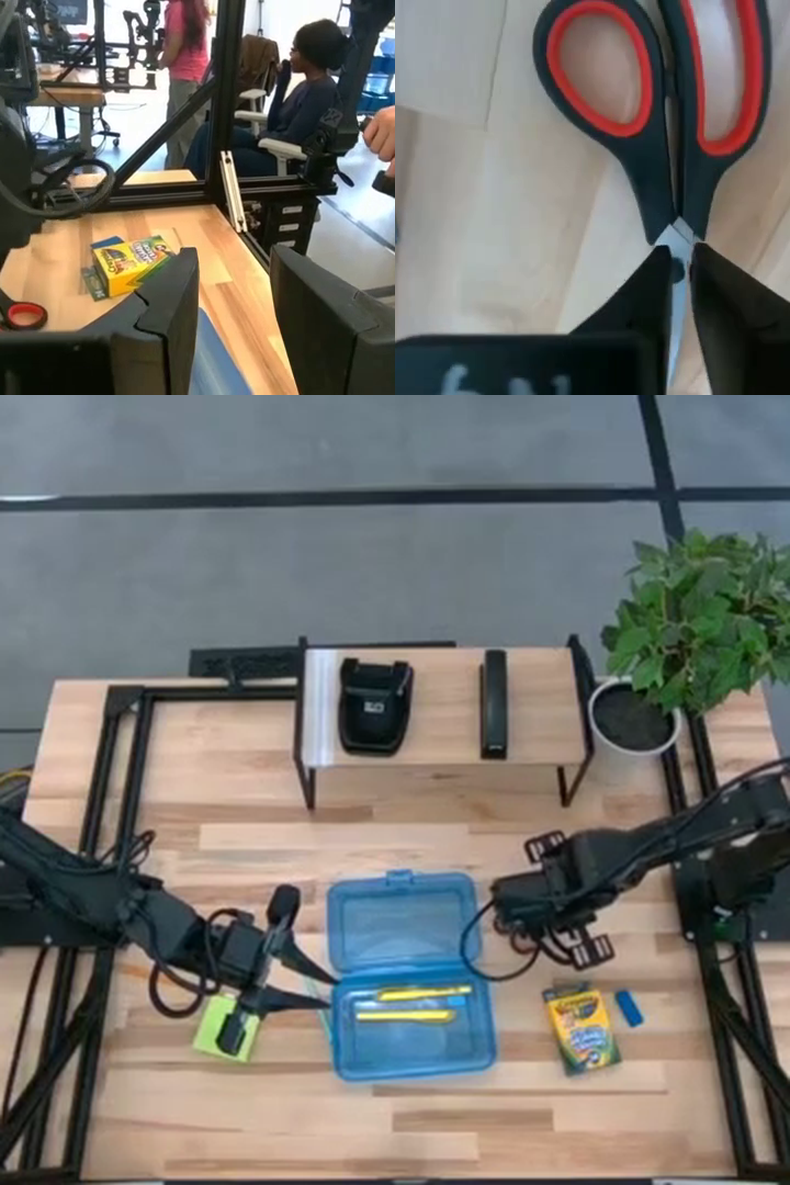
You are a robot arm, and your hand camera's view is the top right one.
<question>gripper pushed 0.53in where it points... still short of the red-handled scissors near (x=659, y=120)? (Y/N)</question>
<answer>Y</answer>
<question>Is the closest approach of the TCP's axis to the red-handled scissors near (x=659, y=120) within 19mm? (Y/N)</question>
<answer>N</answer>
